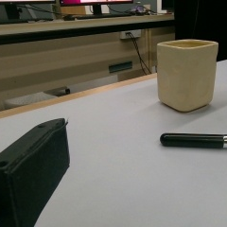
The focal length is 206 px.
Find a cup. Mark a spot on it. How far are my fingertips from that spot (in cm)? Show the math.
Where the fingertips would meet: at (159, 127), depth ≈ 11.4 cm
Cup: at (186, 74), depth ≈ 31.8 cm
Ahead = object depth - fingertip depth = 31.8 - 11.4 = 20.4 cm
Right of the fingertips ≈ 5.9 cm
Down from the fingertips ≈ -6.8 cm
Total distance = sqrt(ahead^2 + right^2 + down^2) = sqrt(20.4^2 + 5.9^2 + (-6.8)^2) = 22.3 cm
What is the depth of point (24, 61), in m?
1.28
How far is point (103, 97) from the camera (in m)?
0.44
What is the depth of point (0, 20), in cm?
144.5
